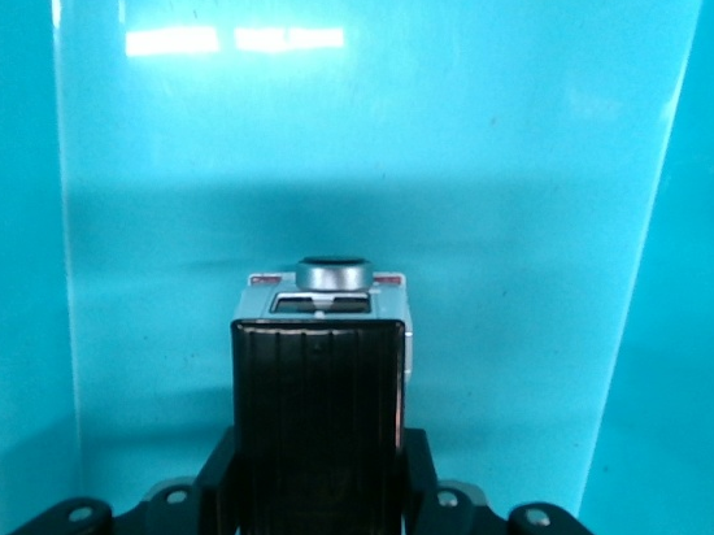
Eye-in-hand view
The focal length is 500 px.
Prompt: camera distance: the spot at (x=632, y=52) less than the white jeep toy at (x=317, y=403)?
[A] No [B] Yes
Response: A

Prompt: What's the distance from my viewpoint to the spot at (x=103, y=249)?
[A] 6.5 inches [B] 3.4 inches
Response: A

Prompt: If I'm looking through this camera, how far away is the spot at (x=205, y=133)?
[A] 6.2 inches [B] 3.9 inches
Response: A

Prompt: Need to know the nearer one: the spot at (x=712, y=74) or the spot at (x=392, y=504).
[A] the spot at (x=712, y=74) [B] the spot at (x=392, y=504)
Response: B

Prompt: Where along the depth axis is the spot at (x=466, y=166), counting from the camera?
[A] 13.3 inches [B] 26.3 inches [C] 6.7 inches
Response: C

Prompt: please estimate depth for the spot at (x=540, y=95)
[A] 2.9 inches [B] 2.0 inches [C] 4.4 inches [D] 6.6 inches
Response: D

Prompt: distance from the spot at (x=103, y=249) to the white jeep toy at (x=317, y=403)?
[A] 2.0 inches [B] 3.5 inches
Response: B

